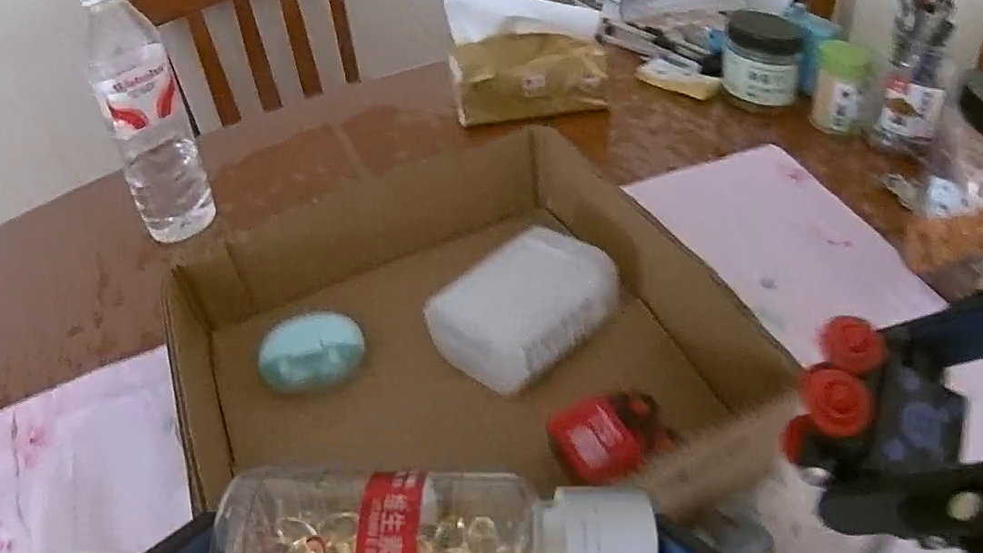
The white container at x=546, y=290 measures 2.5 inches across.
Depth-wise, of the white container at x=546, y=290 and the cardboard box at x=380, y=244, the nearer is the white container.
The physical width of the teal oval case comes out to 2.3 inches.
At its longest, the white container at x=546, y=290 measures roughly 3.8 inches.
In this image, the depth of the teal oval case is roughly 13.9 inches.
